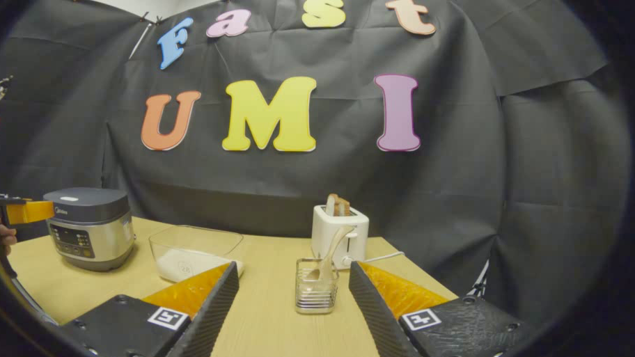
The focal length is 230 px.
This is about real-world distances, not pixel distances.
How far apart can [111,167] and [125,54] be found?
0.792 m

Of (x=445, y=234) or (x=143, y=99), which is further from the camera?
(x=143, y=99)

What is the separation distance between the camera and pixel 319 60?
0.754 m

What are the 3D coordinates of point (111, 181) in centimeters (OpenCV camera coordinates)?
(-106.4, 1.4, 82.7)

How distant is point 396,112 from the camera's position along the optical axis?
0.685m

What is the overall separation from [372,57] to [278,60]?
0.353 meters

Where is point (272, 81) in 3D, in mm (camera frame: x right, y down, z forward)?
(-156, -407, 767)

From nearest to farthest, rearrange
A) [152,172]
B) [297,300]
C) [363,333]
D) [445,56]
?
[363,333] → [297,300] → [445,56] → [152,172]

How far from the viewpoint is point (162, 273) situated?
0.378m

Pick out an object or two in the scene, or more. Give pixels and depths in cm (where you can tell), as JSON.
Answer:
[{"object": "chopstick holder", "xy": [316, 287], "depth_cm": 35.5}, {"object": "clear container", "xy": [196, 252]}, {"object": "wooden spoon", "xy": [331, 252], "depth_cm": 41.6}]

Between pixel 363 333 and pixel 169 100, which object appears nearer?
pixel 363 333

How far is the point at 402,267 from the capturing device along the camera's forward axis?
22.01 inches

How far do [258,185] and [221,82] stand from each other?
0.508 metres

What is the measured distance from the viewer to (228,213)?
0.801 meters

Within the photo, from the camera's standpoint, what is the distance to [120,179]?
83.3 centimetres

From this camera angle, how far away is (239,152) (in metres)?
0.785

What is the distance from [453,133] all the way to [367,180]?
36.3 cm

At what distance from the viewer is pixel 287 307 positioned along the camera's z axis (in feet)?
1.210
